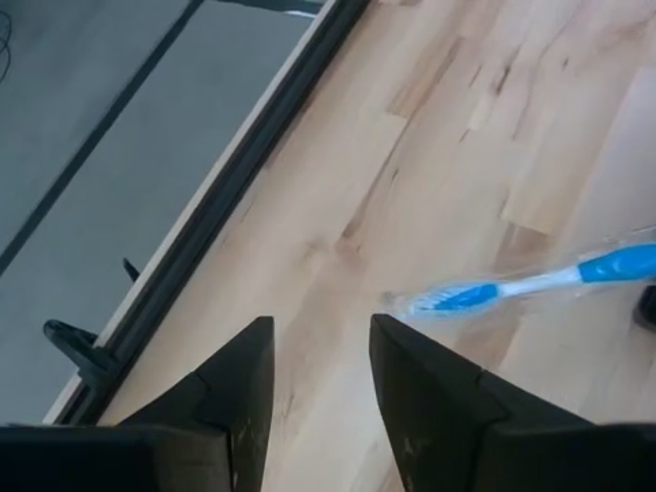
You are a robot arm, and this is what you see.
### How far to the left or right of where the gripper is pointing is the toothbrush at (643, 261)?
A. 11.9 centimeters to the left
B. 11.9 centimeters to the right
B

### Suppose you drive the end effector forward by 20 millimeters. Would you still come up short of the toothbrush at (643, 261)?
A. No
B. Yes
B

